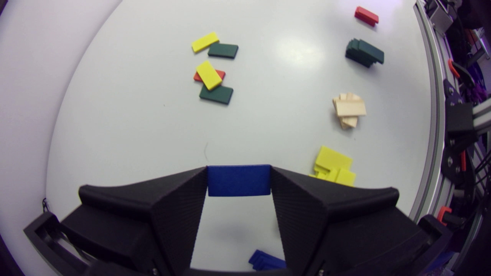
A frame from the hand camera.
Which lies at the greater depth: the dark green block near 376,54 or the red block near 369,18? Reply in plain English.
That would be the red block.
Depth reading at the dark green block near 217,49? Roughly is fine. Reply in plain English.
Depth: 235 millimetres.
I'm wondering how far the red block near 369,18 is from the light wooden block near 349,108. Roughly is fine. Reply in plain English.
Close to 190 millimetres.
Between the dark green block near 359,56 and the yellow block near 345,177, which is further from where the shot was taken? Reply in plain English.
The dark green block is the farther one.
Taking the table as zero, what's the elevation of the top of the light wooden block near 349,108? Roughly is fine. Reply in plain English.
It reaches 18 millimetres.
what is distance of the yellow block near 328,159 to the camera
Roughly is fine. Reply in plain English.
Close to 164 millimetres.
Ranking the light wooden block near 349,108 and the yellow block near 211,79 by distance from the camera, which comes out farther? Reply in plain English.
The yellow block is more distant.
